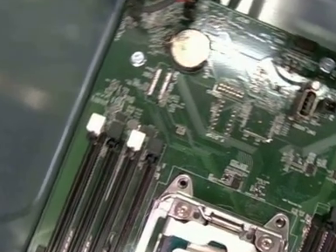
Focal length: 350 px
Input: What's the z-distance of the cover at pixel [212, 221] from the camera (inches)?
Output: Around 6.8in.
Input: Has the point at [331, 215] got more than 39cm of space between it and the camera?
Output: No.
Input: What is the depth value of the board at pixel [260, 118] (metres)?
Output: I'd estimate 0.183m.
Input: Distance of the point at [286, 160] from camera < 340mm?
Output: Yes.
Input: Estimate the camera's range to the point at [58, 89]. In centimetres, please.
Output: It's roughly 15.4cm from the lens.
